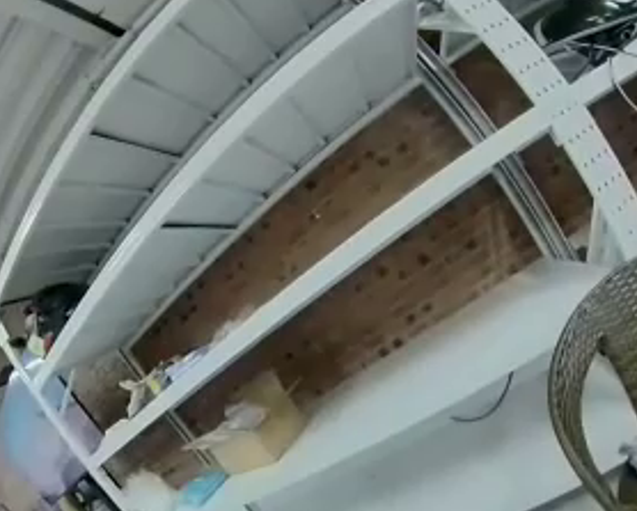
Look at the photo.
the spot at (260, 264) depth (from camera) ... 158 centimetres
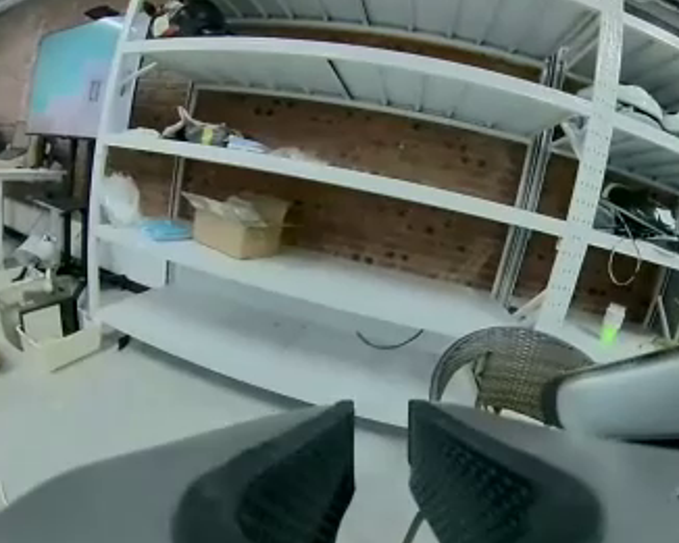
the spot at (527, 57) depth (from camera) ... 122 centimetres
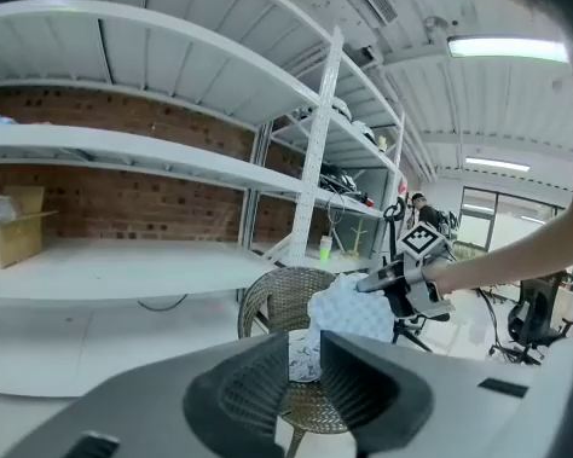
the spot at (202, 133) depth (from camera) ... 107 centimetres
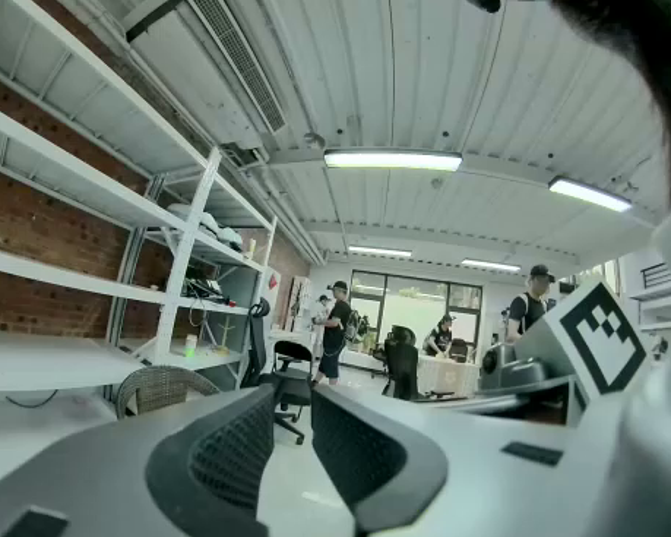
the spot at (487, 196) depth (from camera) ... 268 centimetres
